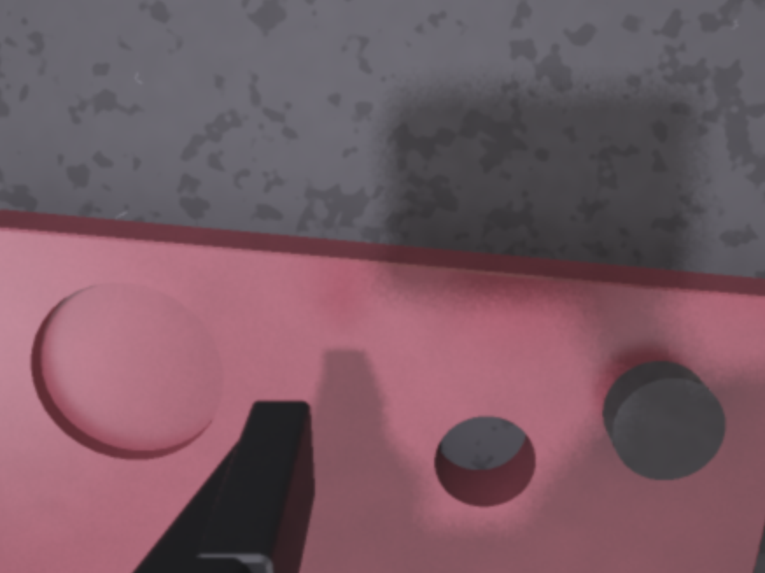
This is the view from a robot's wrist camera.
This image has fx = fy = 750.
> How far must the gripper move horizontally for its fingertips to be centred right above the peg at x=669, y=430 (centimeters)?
1.5
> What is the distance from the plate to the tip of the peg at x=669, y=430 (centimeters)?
0.8
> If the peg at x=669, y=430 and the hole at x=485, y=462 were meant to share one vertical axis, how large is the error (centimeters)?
3.6
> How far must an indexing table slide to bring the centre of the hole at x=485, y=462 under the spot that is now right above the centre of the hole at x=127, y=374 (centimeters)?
7.3
